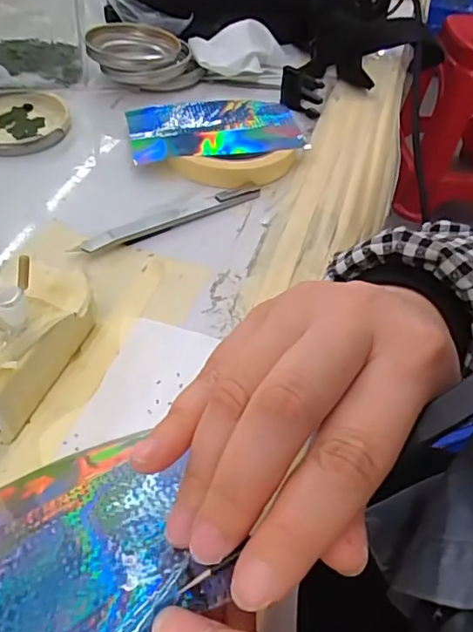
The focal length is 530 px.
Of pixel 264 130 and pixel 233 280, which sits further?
pixel 264 130

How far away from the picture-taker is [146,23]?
473 millimetres

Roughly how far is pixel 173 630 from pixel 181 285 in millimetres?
199

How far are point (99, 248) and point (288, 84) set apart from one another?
9.46 inches

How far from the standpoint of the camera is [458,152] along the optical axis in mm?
1810

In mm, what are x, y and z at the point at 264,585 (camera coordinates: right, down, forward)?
(7, 67, 130)

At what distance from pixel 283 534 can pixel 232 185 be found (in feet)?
0.931

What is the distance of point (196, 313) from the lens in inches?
11.47

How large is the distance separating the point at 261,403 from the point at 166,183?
0.875 feet

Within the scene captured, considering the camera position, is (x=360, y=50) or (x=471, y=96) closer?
(x=360, y=50)

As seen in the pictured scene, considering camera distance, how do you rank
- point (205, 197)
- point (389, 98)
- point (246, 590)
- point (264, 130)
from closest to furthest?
point (246, 590), point (205, 197), point (264, 130), point (389, 98)

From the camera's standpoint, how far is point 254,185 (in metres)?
0.375

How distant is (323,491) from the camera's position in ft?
0.435

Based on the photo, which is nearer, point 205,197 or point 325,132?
point 205,197

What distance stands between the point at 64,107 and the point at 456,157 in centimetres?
171.6

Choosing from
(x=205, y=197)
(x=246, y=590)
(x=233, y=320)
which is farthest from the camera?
(x=205, y=197)

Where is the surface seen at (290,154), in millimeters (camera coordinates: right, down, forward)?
(38, -113, 382)

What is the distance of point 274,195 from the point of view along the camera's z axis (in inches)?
14.45

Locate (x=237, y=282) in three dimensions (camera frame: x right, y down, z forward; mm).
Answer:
(0, -19, 310)

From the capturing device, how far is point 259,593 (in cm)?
13.0

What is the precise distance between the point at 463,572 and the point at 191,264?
221 millimetres

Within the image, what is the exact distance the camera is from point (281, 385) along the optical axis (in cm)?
13.6

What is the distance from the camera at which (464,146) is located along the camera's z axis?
1.840 m
